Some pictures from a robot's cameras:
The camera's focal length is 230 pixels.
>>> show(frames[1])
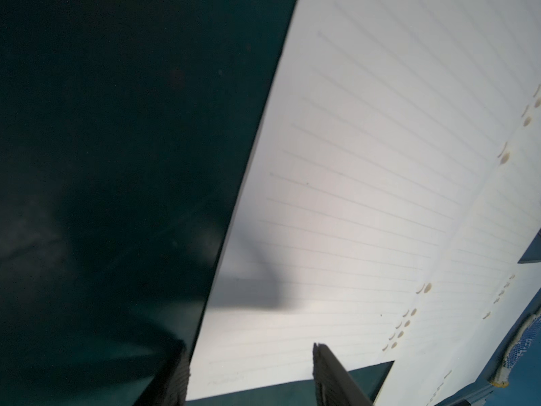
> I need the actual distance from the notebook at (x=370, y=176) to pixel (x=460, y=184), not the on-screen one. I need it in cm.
Roughly 7.2 cm
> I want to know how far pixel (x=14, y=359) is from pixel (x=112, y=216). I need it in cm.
Roughly 5.1 cm
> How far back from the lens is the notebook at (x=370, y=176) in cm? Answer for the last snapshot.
Roughly 10.0 cm
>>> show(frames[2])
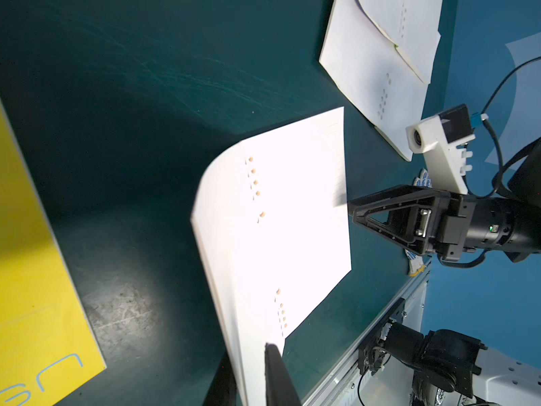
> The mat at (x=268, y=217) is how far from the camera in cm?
Roughly 21.3 cm
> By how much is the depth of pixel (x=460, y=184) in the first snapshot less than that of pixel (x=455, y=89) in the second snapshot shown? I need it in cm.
42.6 cm
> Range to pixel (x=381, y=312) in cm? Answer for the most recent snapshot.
Roughly 46.7 cm
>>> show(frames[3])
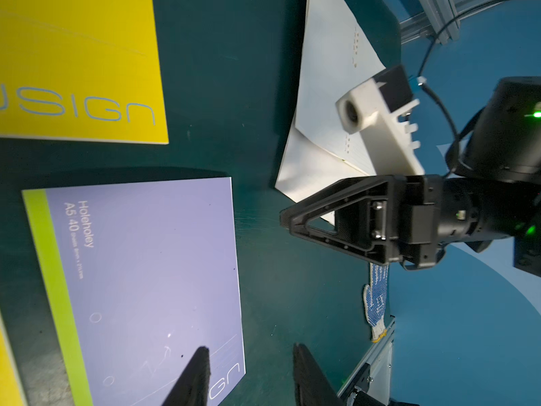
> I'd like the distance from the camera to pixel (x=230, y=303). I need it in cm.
Roughly 23.0 cm
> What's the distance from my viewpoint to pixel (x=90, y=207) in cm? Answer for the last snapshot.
Roughly 14.0 cm
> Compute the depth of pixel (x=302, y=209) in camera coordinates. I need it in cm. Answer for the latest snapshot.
Roughly 18.9 cm
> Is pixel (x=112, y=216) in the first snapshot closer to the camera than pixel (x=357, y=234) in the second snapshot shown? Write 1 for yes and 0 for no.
1
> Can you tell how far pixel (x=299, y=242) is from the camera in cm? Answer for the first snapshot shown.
Roughly 9.7 cm
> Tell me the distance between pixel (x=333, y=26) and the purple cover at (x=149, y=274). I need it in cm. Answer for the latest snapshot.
Roughly 38.2 cm
